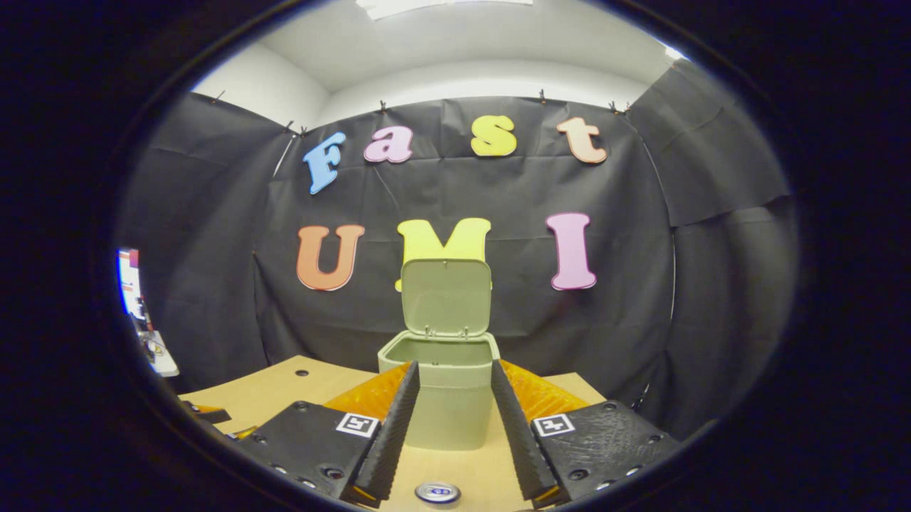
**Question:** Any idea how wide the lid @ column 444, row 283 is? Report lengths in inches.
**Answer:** About 7.8 in across.

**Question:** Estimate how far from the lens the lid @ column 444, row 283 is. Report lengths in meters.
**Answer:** Around 0.492 m.

